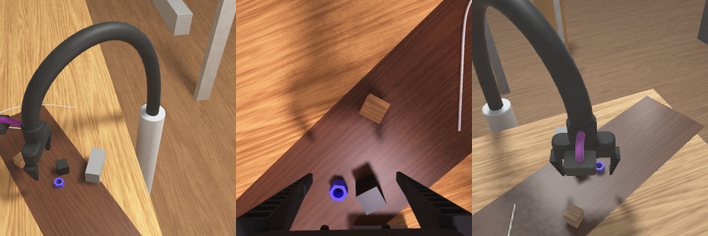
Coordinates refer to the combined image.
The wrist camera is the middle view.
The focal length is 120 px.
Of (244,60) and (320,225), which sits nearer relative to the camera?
(244,60)

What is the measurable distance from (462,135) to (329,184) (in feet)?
0.757

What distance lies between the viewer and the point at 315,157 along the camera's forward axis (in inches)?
7.50

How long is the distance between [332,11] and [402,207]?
32.7 cm

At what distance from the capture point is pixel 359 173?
19.4 cm

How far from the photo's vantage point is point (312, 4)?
0.167 meters

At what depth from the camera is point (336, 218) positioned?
203mm

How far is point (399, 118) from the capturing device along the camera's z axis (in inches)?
7.27

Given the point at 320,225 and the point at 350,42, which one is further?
the point at 320,225

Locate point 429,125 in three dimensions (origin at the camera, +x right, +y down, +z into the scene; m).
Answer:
(0.119, 0.011, 0.186)

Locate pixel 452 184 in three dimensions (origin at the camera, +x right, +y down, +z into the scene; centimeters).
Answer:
(16.6, 11.2, 19.8)

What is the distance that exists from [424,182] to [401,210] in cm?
6.2

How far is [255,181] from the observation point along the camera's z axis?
0.637ft

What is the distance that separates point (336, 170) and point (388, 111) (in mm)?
127

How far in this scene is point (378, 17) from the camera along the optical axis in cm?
16.9

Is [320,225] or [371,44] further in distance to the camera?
[320,225]

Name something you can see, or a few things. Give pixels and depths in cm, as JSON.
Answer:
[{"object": "cube", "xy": [369, 194], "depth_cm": 16.3}, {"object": "block", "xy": [374, 108], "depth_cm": 15.3}, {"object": "nut", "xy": [338, 194], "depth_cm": 19.1}]

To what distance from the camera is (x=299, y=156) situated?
19.0 cm
